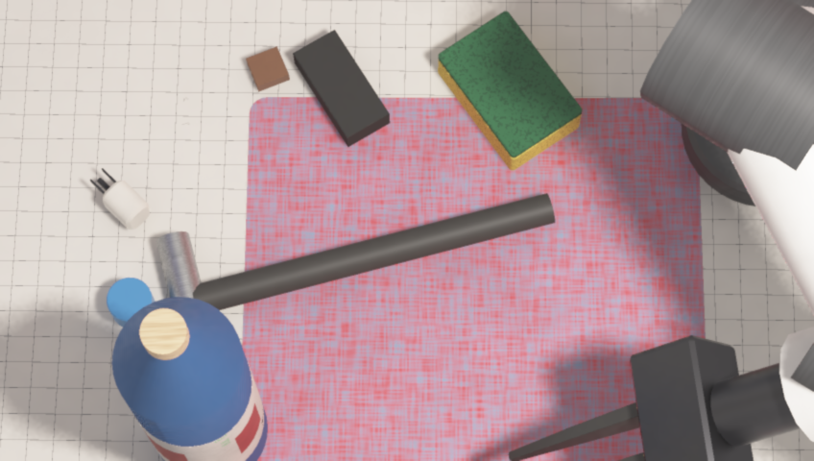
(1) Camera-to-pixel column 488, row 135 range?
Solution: approx. 169 centimeters
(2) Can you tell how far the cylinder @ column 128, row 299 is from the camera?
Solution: approx. 163 centimeters
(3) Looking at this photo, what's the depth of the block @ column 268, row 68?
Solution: approx. 171 centimeters
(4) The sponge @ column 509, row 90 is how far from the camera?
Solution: approx. 167 centimeters
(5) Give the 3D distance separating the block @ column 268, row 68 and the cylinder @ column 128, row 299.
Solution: approx. 22 centimeters
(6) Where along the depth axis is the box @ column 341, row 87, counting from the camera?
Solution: approx. 169 centimeters
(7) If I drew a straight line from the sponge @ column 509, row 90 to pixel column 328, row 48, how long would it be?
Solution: approx. 15 centimeters
